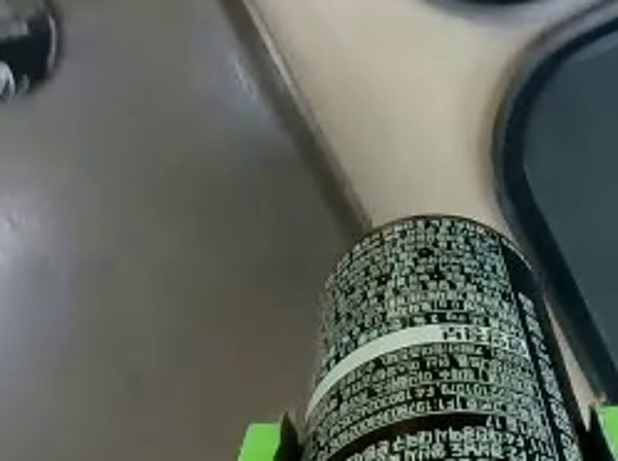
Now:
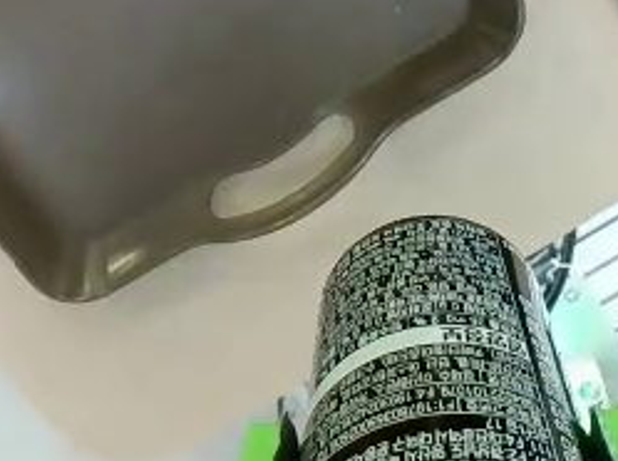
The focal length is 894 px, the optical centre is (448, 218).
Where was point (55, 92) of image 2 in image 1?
out of view
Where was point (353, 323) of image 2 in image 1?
on the gripper
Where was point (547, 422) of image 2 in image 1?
on the gripper
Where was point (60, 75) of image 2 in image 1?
out of view
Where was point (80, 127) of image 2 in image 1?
out of view
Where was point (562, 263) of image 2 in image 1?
out of view
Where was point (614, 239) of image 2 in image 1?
out of view
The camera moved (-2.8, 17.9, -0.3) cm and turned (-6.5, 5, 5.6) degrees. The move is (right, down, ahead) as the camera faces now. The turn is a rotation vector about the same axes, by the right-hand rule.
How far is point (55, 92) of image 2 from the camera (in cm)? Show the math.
Match in image 1: out of view, so can't triangulate
Estimated depth: about 41.5 cm
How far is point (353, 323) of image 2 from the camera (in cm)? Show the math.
Match in image 1: it moves with the camera, so can't triangulate
Estimated depth: about 15.4 cm
